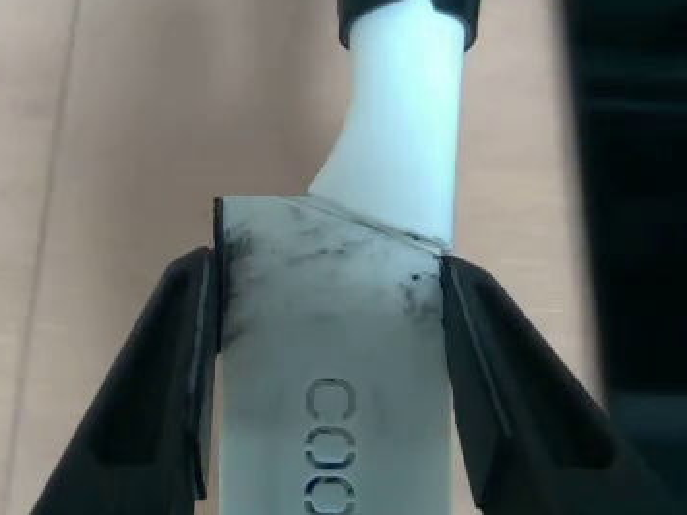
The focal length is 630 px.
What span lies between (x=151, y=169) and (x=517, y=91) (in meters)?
0.175

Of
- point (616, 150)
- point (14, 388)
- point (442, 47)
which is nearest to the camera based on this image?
point (442, 47)

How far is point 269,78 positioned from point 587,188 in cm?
15.4

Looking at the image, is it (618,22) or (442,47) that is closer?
(442,47)

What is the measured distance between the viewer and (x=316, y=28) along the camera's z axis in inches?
12.49

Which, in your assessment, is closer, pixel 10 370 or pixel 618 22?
pixel 10 370

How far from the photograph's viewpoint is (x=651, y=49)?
1.057ft

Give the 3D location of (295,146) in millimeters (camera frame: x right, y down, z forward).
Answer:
(-23, -50, 289)

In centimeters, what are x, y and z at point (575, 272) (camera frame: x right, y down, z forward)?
(9.9, 0.7, 28.3)

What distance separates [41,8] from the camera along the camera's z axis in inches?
11.83

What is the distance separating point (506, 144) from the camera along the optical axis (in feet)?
0.993

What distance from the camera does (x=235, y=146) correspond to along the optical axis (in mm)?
286

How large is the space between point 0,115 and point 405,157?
0.715 feet

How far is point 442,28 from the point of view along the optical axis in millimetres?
158

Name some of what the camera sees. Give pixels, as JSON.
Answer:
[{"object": "flat blade", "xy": [331, 426]}]

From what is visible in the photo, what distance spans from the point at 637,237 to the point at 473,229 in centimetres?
7.3

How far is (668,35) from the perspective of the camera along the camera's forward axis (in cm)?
32.5

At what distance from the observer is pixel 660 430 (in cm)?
26.3
